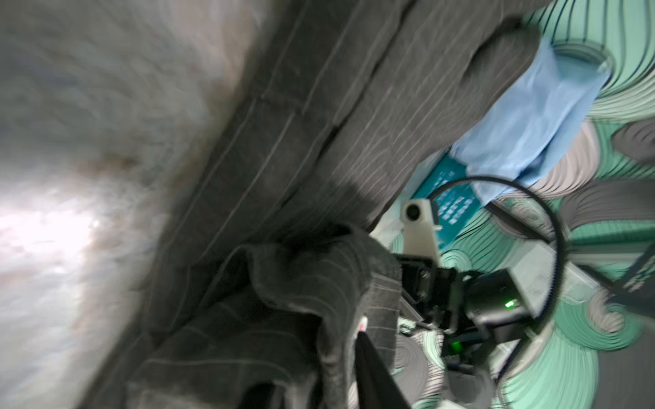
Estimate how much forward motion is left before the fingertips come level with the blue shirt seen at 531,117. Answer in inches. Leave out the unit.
10.5
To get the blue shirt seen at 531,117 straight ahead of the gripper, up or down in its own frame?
up
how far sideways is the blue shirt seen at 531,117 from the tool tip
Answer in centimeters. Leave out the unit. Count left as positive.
-28.8
